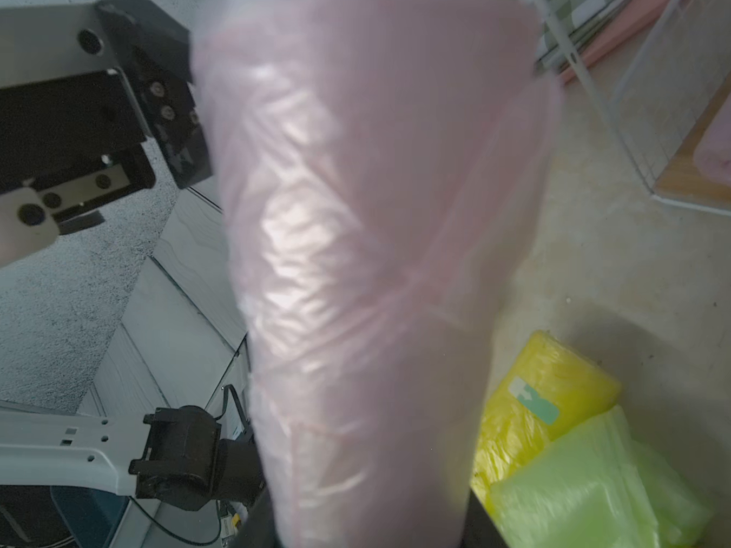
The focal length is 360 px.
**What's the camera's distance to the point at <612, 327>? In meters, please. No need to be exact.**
0.22 meters

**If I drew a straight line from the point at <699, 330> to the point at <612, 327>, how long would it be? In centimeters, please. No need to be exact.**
4 centimeters

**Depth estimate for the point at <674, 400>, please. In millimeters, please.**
184 millimeters

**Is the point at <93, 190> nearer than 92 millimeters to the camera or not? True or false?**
false

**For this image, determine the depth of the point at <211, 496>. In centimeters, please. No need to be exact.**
38 centimeters

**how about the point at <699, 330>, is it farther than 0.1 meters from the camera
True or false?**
true

